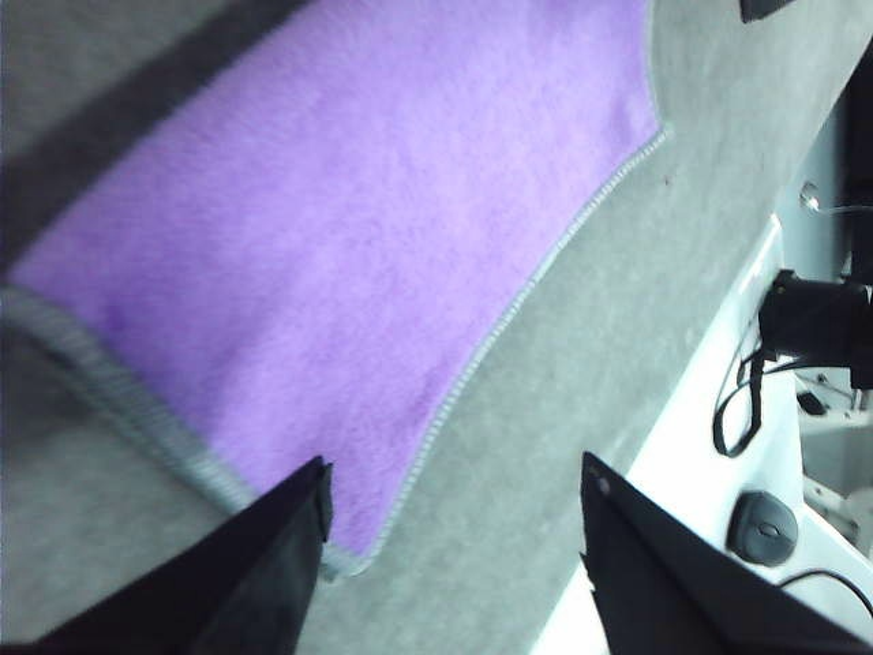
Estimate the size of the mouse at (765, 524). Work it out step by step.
Real size ≈ 5.6 cm
Opposite edges: (756, 562), (772, 496)
Apparent size = √((772 - 756)² + (562 - 496)²) = 68 px
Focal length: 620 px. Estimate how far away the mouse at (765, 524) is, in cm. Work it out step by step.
Depth = focal length × real size / apparent size = 620 × 5.6 / 68 = 51.1 cm
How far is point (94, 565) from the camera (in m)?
0.141
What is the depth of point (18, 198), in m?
0.117
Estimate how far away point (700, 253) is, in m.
0.365
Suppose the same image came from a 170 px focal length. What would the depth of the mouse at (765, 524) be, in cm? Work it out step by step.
Depth = focal length × real size / apparent size = 170 × 5.6 / 68 = 14.0 cm
